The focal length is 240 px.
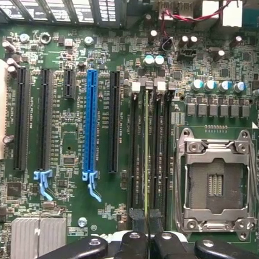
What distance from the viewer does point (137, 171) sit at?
21.8cm

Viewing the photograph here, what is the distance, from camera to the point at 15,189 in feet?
0.707

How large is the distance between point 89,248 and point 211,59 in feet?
0.663

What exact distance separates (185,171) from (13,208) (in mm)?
158

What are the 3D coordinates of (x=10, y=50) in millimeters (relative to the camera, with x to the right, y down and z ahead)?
(-108, -72, 217)

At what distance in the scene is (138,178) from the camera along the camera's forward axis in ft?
0.716

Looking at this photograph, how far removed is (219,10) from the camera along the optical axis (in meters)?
0.196

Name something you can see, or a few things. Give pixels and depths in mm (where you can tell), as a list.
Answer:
- empty CPU socket [216,186]: 223 mm
- ram [146,161]

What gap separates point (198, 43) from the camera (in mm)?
226

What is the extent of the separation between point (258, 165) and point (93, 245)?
7.64 inches

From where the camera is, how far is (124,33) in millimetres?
224

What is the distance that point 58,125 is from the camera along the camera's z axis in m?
0.219

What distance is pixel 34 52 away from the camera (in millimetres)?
220

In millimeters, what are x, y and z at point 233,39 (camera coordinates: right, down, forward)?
(100, -87, 226)

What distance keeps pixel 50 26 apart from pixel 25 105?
78 mm
